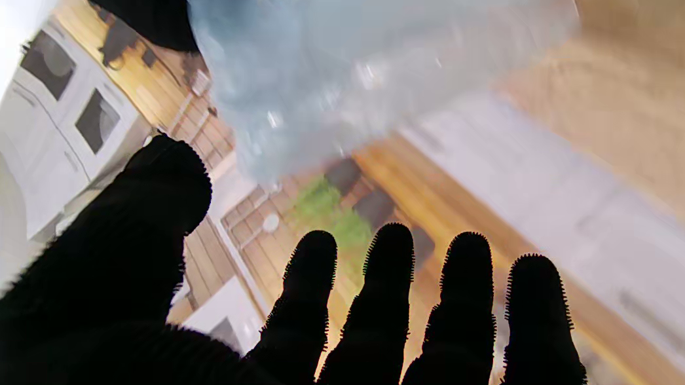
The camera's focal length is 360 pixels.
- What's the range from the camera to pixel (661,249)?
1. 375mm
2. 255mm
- 1
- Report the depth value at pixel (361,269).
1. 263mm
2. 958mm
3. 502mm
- 3
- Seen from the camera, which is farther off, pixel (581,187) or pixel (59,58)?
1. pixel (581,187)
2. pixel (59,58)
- 2
